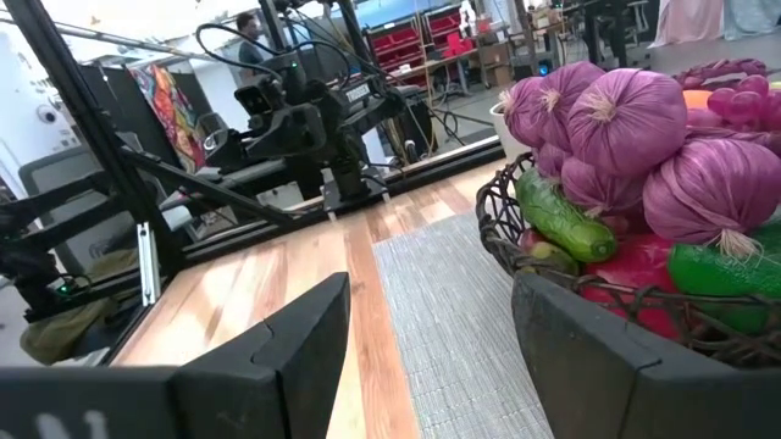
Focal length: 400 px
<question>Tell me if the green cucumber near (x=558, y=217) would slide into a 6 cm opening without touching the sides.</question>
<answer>yes</answer>
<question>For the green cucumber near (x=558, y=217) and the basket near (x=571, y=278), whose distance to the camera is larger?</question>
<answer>Looks like the green cucumber.</answer>
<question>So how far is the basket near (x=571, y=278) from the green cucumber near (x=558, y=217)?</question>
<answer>Roughly 2.4 in in a straight line.</answer>
